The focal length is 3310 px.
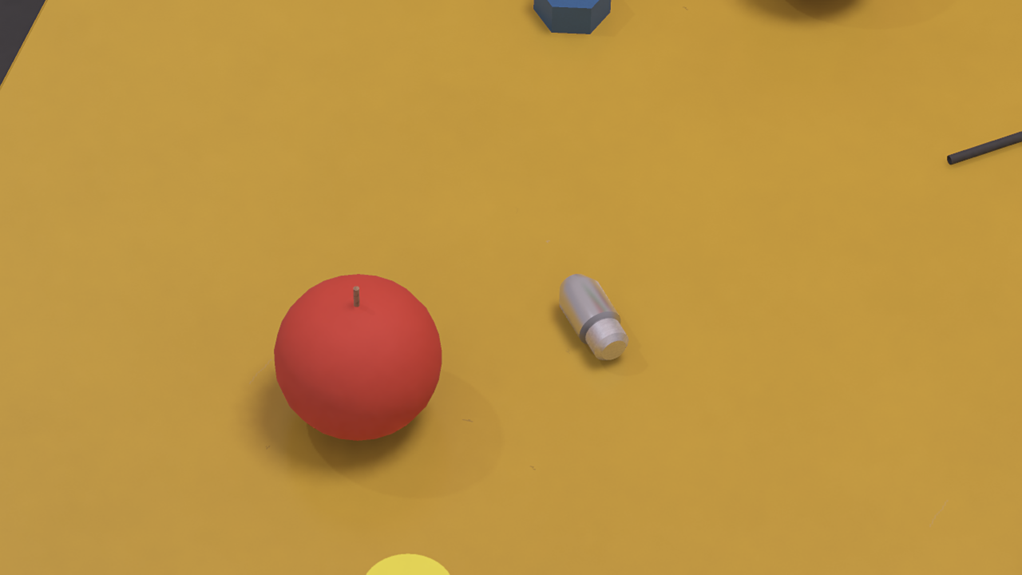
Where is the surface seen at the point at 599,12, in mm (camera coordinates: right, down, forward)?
(42, -131, 1576)

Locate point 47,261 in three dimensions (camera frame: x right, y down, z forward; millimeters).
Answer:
(-206, -12, 1472)

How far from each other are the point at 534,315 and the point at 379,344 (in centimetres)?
11.4

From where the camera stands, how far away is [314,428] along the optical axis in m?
1.393

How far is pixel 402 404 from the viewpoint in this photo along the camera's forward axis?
1.371 m

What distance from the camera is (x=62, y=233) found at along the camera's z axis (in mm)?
1484

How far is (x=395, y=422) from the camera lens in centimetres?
137.8

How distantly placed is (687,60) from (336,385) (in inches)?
11.70

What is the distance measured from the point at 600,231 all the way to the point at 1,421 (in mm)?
282

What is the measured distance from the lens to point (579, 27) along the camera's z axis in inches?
62.01

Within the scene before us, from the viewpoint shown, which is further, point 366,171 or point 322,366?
point 366,171

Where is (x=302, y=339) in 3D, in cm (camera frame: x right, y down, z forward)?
(-8.6, 2.2, 136.8)

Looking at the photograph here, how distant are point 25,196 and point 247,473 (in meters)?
0.194

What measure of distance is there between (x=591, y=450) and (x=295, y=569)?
0.455 feet

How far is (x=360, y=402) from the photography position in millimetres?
1364

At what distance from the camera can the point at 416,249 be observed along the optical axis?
1481 millimetres

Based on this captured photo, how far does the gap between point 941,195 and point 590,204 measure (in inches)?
6.32

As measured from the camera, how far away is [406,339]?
4.486 ft

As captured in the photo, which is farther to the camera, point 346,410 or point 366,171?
point 366,171

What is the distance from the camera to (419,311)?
4.532 ft
